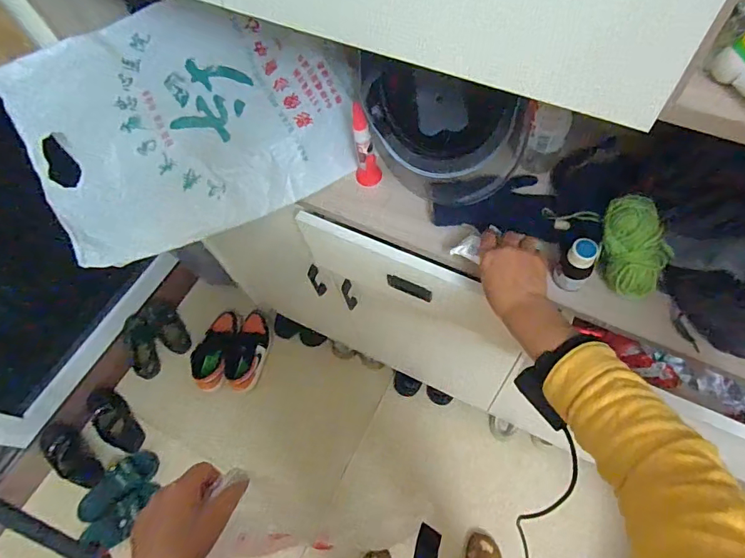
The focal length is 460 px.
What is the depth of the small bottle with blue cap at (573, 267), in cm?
59.1
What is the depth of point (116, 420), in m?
1.445
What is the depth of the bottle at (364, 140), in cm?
67.3
